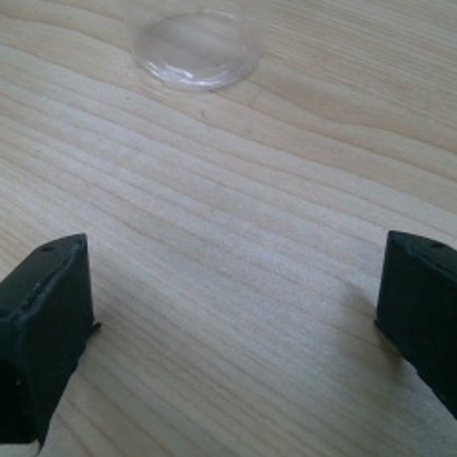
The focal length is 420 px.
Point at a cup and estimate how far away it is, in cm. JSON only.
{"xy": [195, 35], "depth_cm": 15.2}
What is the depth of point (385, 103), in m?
0.140
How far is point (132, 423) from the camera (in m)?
0.092
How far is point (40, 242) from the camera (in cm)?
11.3
